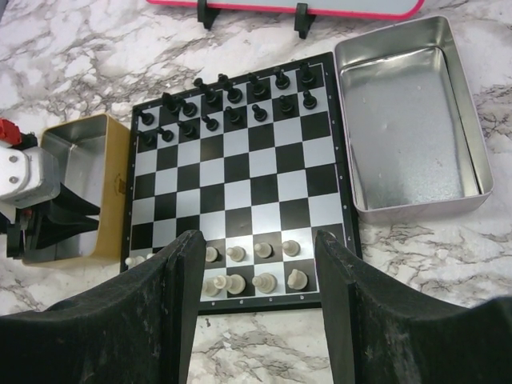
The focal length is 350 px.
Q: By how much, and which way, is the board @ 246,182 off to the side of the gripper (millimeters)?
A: Close to 21 mm to the left.
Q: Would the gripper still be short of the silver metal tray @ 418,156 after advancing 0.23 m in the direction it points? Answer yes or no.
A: No.
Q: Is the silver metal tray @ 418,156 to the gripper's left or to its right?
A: I'd say right.
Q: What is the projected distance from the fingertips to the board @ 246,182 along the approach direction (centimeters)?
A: Roughly 17.8 cm.
